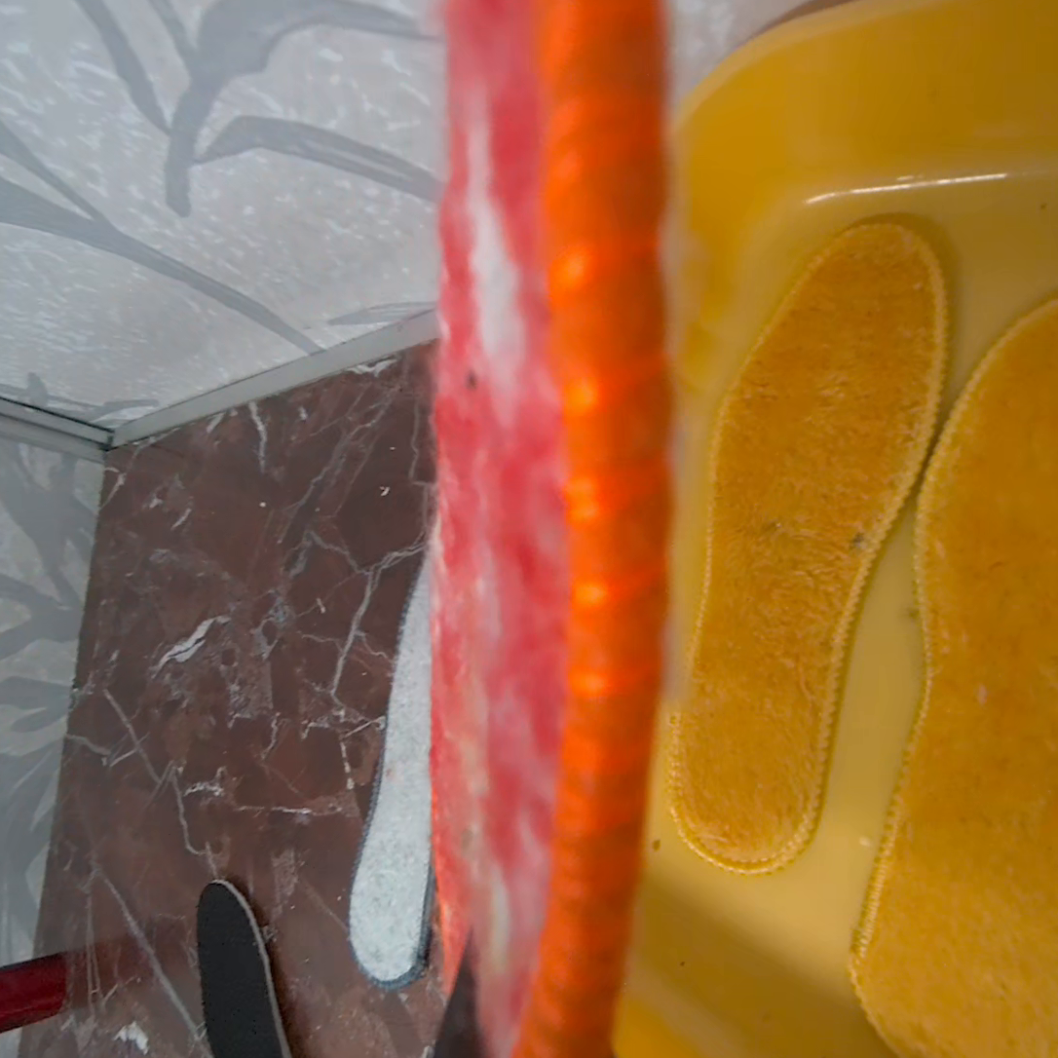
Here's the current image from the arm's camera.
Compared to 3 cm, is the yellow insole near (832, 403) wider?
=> yes
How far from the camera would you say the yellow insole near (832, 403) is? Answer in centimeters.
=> 25.5
